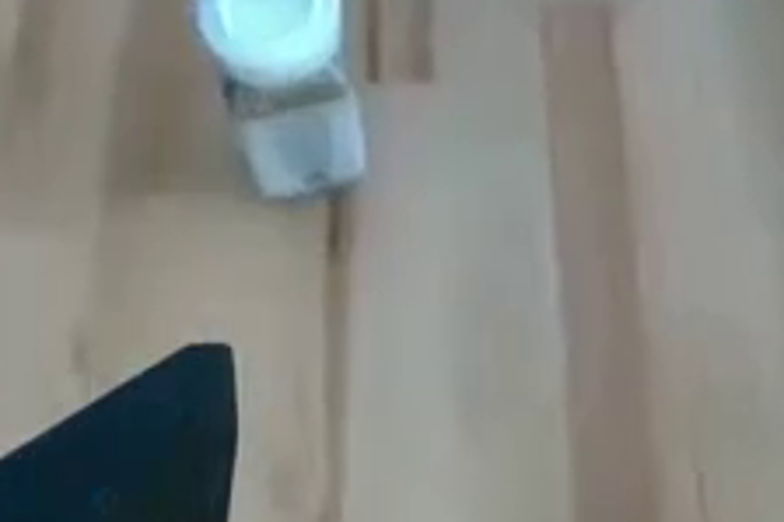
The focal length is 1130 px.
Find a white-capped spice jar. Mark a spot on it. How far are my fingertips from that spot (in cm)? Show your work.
Where the fingertips would meet: at (531, 391), depth ≈ 10.9 cm
White-capped spice jar: at (271, 1), depth ≈ 35.2 cm
Forward = object depth − fingertip depth = 35.2 − 10.9 = 24.3 cm
Right of the fingertips ≈ -5.7 cm
Down from the fingertips ≈ -8.0 cm
Straight-line distance = √(forward² + right² + down²) = √(24.3² + (-5.7)² + (-8.0)²) = 26.2 cm
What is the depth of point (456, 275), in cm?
43.0
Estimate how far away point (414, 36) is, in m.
0.471
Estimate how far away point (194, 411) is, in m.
0.091
